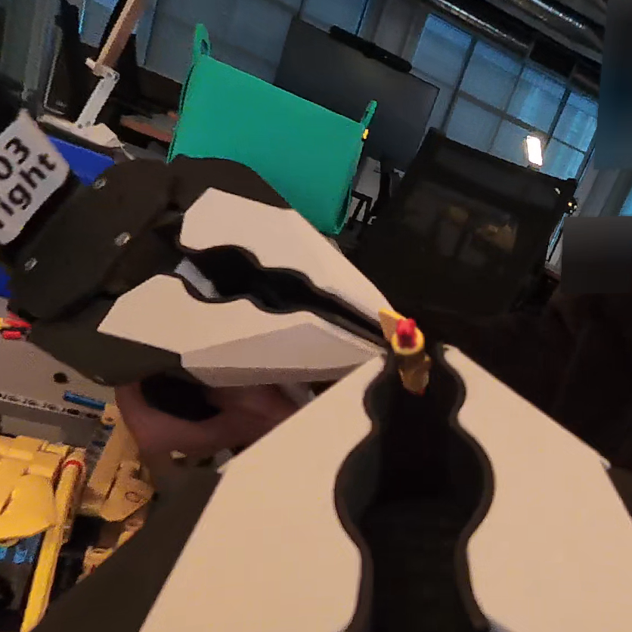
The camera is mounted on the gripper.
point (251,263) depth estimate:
7.8 in
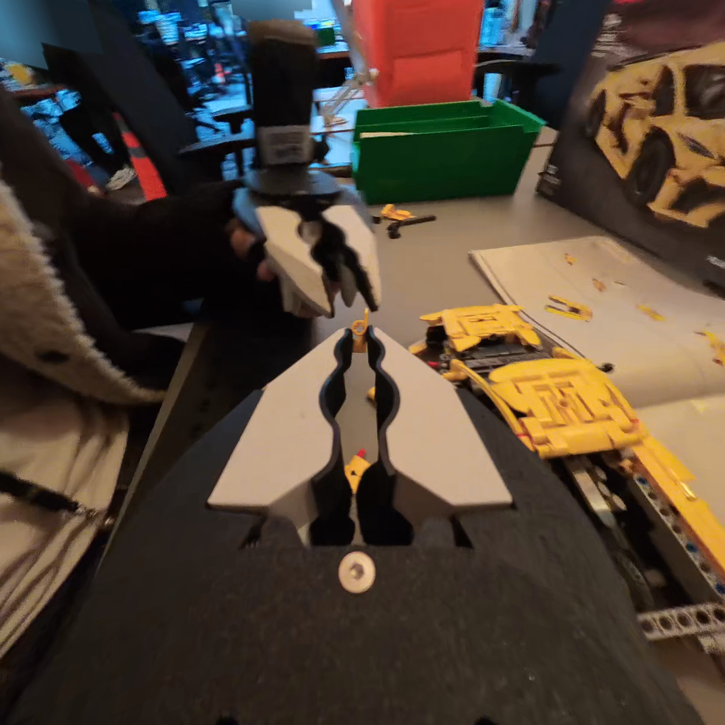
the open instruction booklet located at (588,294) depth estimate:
13.3 in
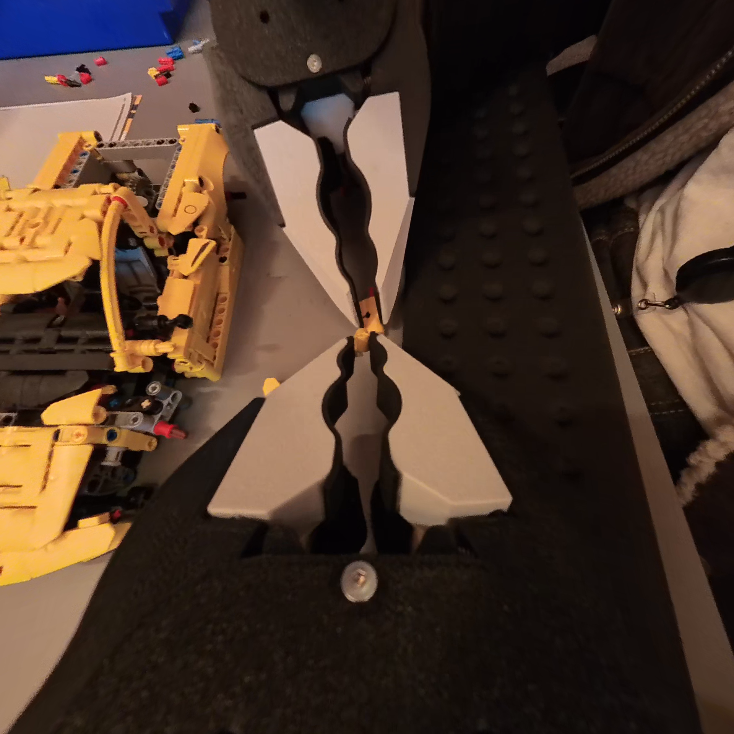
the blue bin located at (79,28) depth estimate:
12.5 in
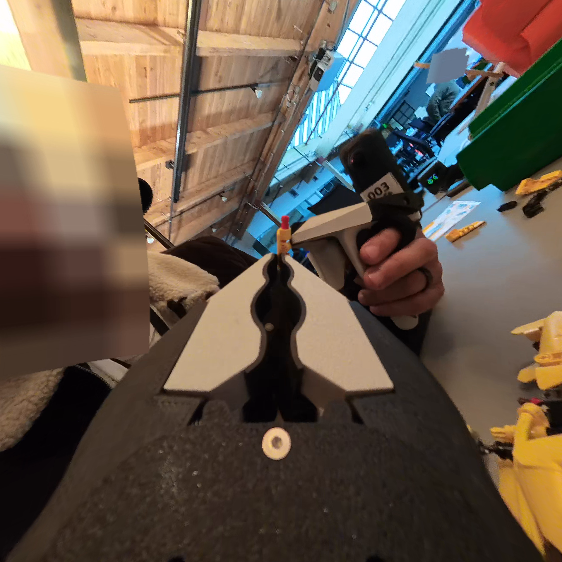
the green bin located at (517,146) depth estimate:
13.5 in
